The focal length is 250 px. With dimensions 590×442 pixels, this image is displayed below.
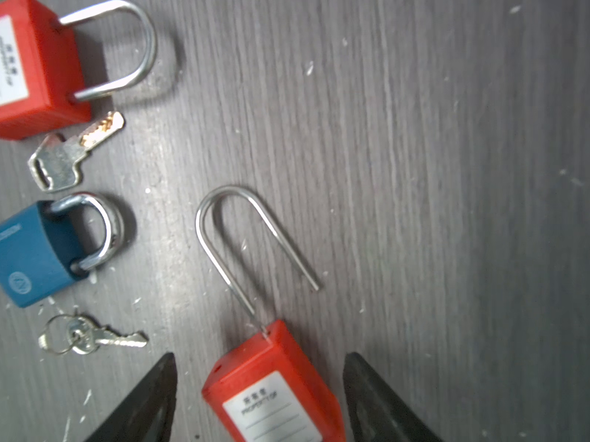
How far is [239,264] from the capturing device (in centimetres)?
10.8

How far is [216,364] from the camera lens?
10.9 centimetres

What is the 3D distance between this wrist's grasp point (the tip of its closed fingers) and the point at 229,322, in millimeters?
26

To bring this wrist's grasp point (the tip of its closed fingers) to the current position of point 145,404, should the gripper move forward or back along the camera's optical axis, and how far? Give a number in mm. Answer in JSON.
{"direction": "back", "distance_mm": 30}

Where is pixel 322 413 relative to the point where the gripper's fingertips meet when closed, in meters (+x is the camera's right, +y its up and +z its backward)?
(0.024, -0.016, -0.001)

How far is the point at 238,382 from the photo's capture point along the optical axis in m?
0.092

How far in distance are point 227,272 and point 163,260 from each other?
0.032 meters

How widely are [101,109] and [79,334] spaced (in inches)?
4.10

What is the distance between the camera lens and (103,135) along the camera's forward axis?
0.330ft

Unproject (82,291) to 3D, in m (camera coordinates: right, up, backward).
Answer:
(-0.107, -0.033, -0.111)

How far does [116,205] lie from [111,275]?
32 millimetres

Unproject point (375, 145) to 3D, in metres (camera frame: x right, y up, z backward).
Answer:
(0.030, 0.028, -0.102)

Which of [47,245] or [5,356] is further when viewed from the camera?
[5,356]

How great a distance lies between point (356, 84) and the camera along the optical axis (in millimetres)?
100

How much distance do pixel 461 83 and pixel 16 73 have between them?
0.165 m

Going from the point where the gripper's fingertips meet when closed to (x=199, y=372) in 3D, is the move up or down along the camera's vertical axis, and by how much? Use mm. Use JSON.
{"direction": "down", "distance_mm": 18}

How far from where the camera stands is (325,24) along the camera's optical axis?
0.097 m

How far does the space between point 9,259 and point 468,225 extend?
7.67 inches

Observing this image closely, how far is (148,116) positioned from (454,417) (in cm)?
17.9

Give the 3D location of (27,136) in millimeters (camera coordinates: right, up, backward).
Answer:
(-124, 37, -99)

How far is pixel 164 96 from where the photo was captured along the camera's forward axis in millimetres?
100

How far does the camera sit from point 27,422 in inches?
4.71

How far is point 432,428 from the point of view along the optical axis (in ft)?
0.380
